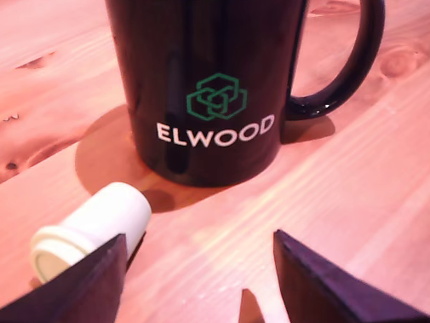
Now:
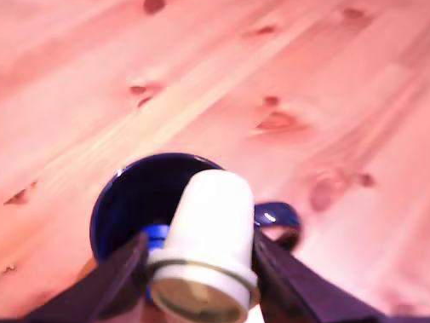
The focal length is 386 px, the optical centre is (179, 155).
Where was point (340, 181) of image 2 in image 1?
[418, 52]
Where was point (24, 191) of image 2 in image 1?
[40, 58]
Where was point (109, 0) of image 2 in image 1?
out of view
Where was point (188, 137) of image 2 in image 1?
hidden
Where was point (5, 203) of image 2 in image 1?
[18, 67]
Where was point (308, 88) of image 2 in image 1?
out of view
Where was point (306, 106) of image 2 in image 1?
out of view
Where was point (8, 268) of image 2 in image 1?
[11, 118]
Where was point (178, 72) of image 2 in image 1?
out of view
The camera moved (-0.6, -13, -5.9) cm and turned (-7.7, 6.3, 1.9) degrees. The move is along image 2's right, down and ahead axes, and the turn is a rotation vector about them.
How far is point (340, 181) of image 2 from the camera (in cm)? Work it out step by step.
Match in image 1: (418, 52)
Lens distortion: small
With the camera's turn undone = (418, 52) rotated by (7.7, -6.3, -1.9) degrees = (368, -5)
Shift in y = -5 − 181 = -186 px
Pixels from centre = -5 − 155 = -160 px
Depth = (focal length × move down − pixels from centre × move ahead) ÷ shift = (386 × (-13) − (-160) × (-5.9)) ÷ (-186) = (-5018 − 944) ÷ (-186) = -5962 ÷ (-186) = 32.1 cm
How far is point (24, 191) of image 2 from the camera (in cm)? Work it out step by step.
Match in image 1: (40, 58)
Lens distortion: small
With the camera's turn undone = (40, 58) rotated by (7.7, -6.3, -1.9) degrees = (-22, 0)
Shift in y = 0 − 191 = -191 px
Pixels from centre = 0 − 155 = -155 px
Depth = (focal length × move down − pixels from centre × move ahead) ÷ shift = (386 × (-13) − (-155) × (-5.9)) ÷ (-191) = (-5018 − 914.5) ÷ (-191) = -5932.5 ÷ (-191) = 31.1 cm
